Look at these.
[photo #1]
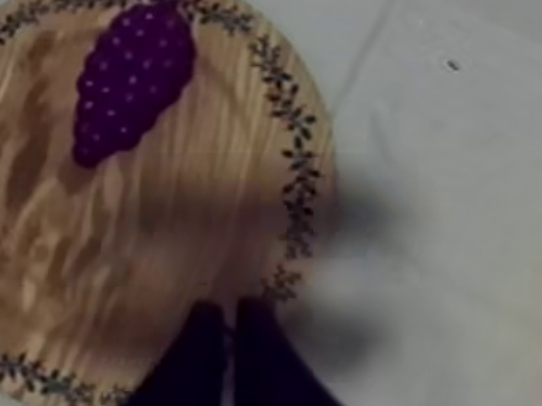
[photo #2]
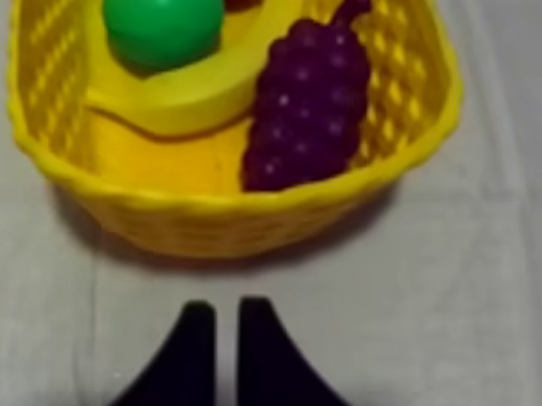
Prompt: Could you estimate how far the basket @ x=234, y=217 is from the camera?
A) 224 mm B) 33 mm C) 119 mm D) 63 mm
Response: A)

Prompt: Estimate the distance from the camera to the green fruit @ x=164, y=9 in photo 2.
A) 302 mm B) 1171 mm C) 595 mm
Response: A)

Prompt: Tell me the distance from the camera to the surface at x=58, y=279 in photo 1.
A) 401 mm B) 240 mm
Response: A)

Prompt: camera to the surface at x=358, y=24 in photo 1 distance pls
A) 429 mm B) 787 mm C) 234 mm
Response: A)

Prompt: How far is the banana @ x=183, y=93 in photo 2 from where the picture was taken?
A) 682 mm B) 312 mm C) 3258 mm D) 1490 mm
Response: B)

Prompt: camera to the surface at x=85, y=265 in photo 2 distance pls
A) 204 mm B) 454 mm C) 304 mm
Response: C)

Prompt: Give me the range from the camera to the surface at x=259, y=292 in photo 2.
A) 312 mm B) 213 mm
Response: A)

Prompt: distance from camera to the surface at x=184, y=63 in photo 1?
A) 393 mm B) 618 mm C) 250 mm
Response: A)

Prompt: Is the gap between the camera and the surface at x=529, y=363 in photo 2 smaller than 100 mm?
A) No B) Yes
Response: A)

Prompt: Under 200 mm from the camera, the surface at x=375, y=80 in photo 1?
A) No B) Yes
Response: A)

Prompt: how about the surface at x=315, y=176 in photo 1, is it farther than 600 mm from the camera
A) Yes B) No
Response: B)

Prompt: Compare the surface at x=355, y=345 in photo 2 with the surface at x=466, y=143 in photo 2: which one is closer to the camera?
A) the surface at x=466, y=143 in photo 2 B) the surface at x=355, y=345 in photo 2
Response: B)

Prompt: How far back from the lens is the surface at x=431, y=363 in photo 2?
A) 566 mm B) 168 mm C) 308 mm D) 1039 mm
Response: C)

